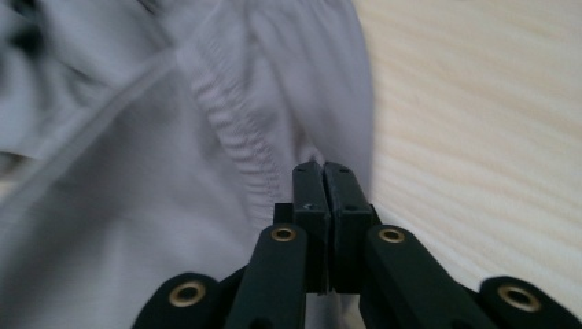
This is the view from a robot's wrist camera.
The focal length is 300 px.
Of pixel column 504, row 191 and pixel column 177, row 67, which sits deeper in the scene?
pixel column 177, row 67

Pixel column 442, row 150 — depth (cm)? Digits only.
15.7

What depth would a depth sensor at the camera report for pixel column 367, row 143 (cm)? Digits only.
16.4

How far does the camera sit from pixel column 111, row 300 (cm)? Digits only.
14.2

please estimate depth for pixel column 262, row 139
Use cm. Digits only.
17.0

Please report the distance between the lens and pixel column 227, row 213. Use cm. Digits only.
16.0

